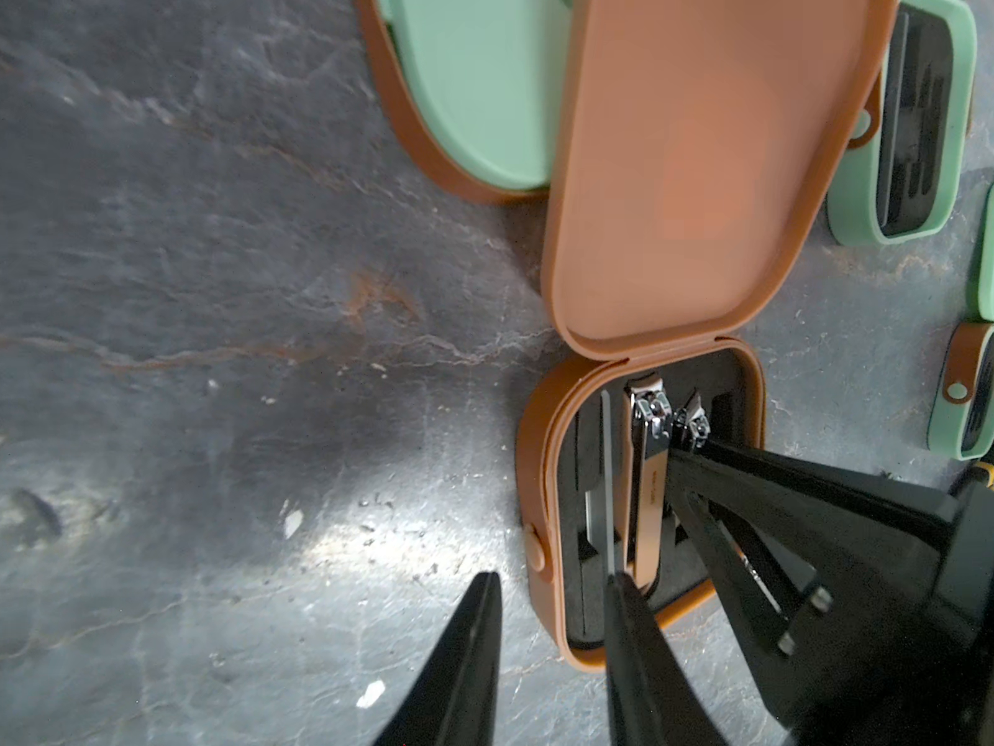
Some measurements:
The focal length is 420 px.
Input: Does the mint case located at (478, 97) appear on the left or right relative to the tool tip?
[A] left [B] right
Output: A
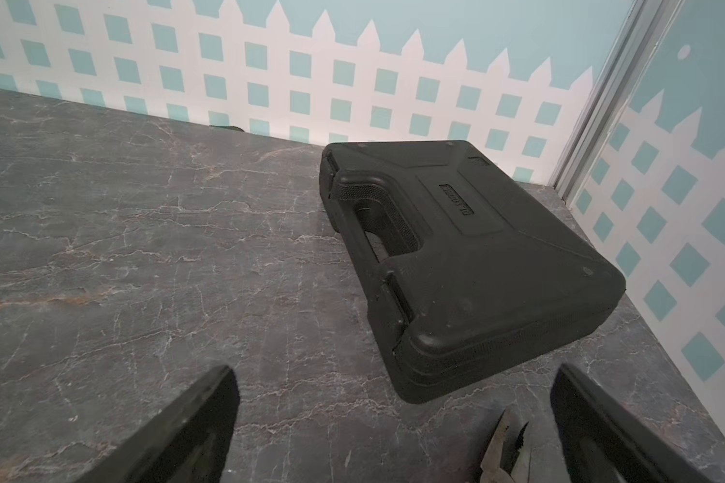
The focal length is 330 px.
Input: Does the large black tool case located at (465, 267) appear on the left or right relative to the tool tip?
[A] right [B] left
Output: A
